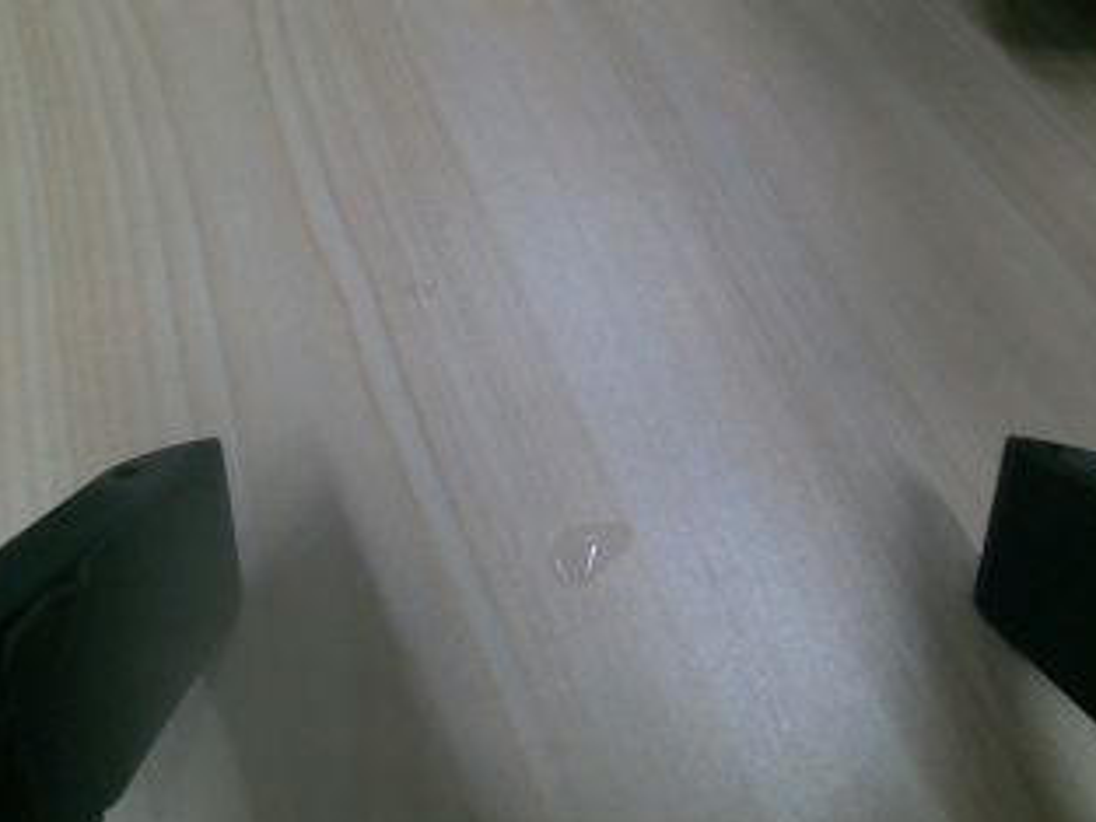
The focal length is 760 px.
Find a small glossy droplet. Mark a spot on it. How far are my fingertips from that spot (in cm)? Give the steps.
Where the fingertips would meet: pixel (598, 463), depth ≈ 11.2 cm
Small glossy droplet: pixel (593, 543), depth ≈ 10.0 cm
Forward = object depth - fingertip depth = 10.0 - 11.2 = -1.2 cm
Right of the fingertips ≈ -0.2 cm
Down from the fingertips ≈ 1.0 cm
Straight-line distance = √(forward² + right² + down²) = √((-1.2)² + (-0.2)² + 1.0²) = 1.6 cm
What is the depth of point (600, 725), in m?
0.09
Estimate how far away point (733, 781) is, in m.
0.09
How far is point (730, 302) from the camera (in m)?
0.12
